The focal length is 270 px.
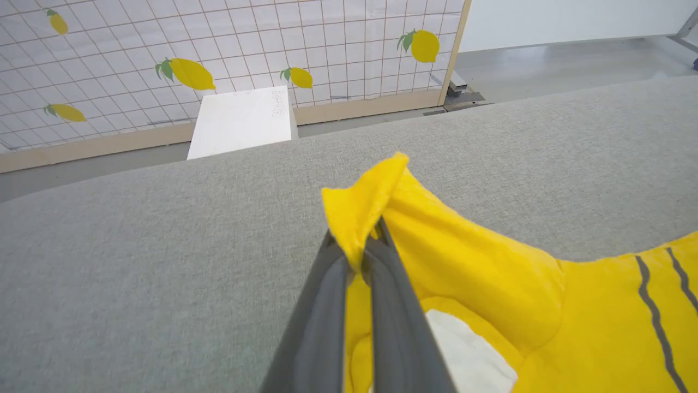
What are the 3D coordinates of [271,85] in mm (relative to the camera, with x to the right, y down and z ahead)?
(-201, -265, 697)

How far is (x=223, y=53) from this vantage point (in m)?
0.611

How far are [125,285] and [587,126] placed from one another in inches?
16.52

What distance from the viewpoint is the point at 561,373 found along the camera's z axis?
0.126 metres

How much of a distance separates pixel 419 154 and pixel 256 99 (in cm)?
56.0

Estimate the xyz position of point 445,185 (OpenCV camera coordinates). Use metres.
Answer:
(0.078, -0.001, 0.212)

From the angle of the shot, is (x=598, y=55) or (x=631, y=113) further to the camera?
(x=598, y=55)

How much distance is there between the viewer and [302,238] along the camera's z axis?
0.615ft

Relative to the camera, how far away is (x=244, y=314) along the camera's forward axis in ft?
0.515

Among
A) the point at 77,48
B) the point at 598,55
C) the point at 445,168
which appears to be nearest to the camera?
the point at 445,168

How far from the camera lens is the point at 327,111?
79.4cm

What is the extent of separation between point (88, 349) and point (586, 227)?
1.093ft

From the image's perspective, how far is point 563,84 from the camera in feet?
3.108

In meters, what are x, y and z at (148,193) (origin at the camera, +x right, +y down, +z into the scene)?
(-0.175, 0.006, 0.229)

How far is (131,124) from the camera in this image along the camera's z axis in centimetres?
70.5

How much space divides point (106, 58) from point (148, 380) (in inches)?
28.33

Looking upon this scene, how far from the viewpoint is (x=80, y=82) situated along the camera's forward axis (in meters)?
0.592

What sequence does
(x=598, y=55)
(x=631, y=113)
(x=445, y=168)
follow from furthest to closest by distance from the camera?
1. (x=598, y=55)
2. (x=631, y=113)
3. (x=445, y=168)

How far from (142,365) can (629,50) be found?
69.41 inches

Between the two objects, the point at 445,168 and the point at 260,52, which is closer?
the point at 445,168

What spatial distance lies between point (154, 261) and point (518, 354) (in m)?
0.231

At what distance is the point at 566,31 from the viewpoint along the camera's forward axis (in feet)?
2.982
